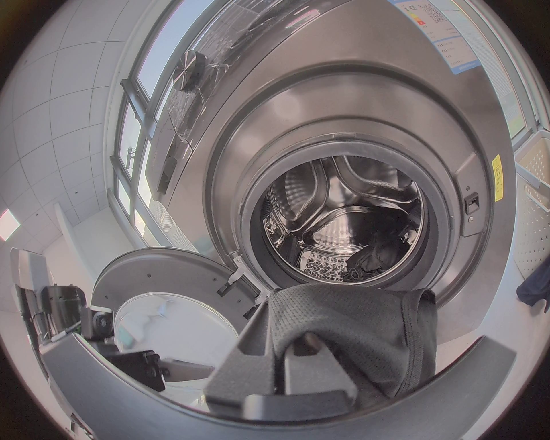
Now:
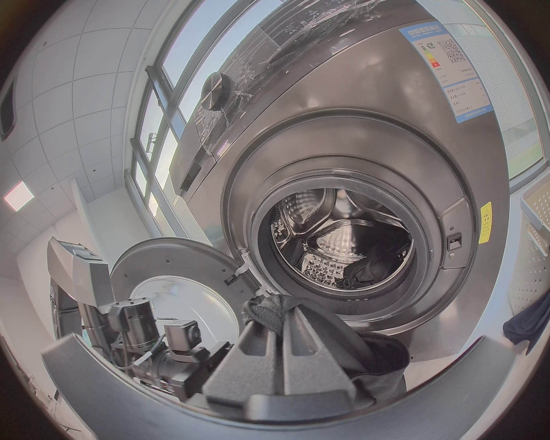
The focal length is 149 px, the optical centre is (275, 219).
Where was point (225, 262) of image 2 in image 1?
[215, 269]
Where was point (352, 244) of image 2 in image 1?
[350, 235]
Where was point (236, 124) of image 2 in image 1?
[212, 101]
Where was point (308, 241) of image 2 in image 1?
[304, 237]
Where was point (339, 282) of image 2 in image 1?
[345, 275]
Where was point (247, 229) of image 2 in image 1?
[236, 227]
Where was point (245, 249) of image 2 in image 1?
[237, 252]
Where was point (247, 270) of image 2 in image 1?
[242, 276]
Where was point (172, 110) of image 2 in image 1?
[149, 122]
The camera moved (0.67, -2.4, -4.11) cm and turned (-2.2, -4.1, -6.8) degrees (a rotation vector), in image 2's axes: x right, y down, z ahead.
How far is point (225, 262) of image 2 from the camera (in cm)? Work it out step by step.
In image 1: (215, 269)
Lens distortion: small
Corrected for the turn = (215, 269) rotated by (2.2, 4.1, 6.8) degrees = (223, 255)
Parallax in y = 255 - 262 = -7 px, too small to triangulate
Depth ~ 32.1 cm
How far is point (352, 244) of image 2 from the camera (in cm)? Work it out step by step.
In image 1: (350, 235)
Lens distortion: too large to triangulate
Depth ~ 51.5 cm
